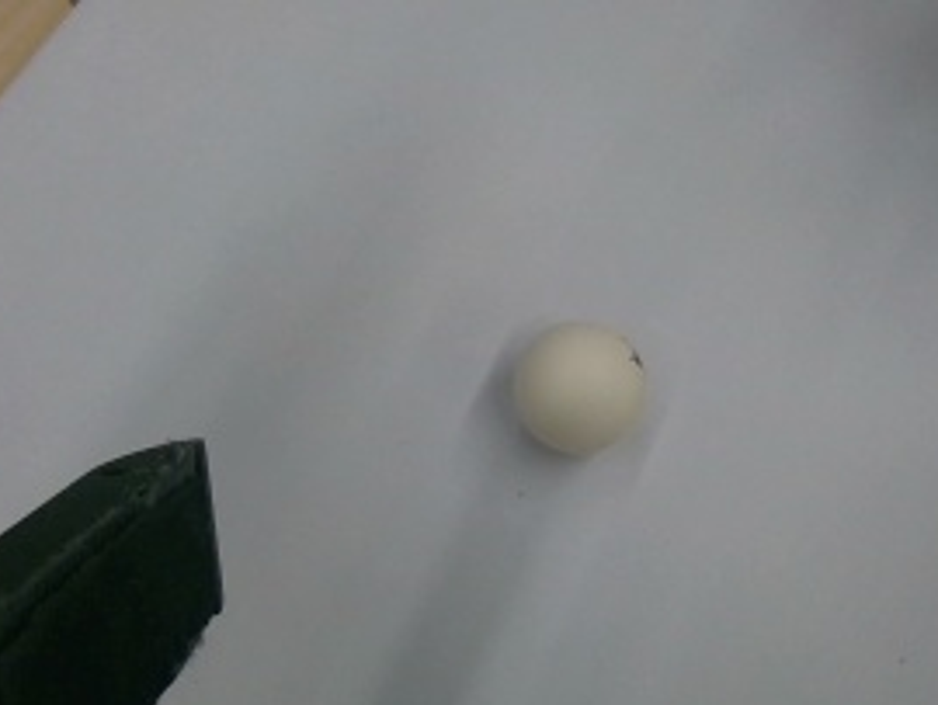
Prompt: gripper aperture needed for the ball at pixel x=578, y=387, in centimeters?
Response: Close to 4.3 centimeters.

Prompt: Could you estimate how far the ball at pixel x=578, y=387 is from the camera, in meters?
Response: Approximately 0.218 meters.

